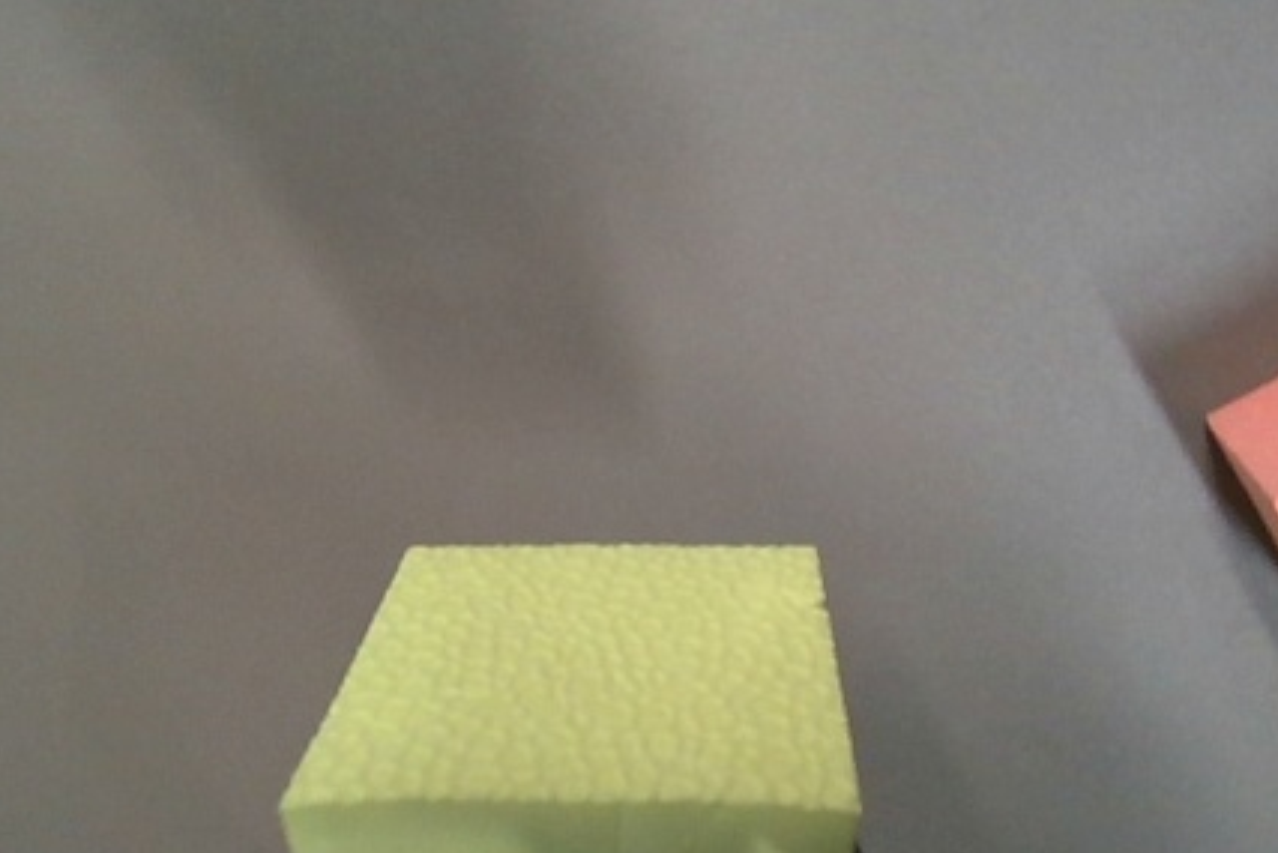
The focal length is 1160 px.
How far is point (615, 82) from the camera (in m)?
0.292
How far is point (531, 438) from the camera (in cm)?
32.6
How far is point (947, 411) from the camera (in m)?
0.305
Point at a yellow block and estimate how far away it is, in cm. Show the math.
Position in the image: (573, 809)
Endpoints: (291, 845), (851, 845)
Apparent size = 851 - 291 = 560 px
True size ~ 5.8 cm
Depth = focal length * true size / apparent size = 1160 * 5.8 / 560 = 12.0 cm
